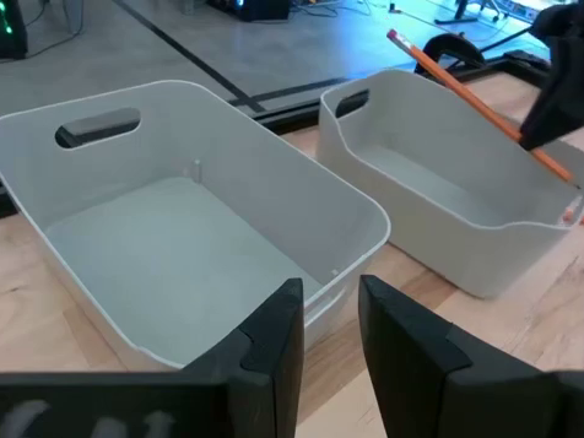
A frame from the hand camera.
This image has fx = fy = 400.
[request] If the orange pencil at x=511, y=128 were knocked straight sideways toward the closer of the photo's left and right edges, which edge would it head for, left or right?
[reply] right
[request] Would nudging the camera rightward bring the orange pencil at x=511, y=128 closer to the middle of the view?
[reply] yes
